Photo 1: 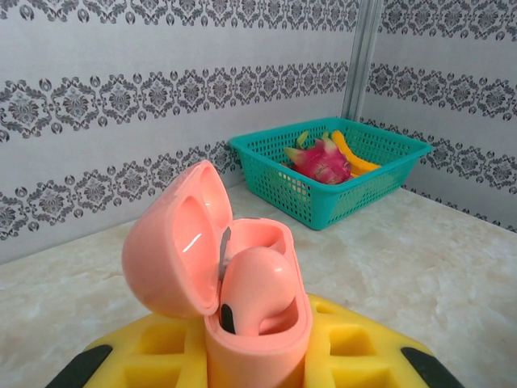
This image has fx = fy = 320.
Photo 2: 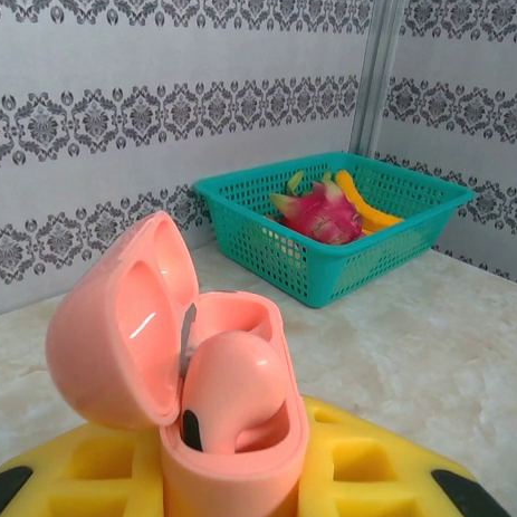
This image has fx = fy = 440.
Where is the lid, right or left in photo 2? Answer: left
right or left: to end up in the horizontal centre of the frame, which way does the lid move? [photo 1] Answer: right
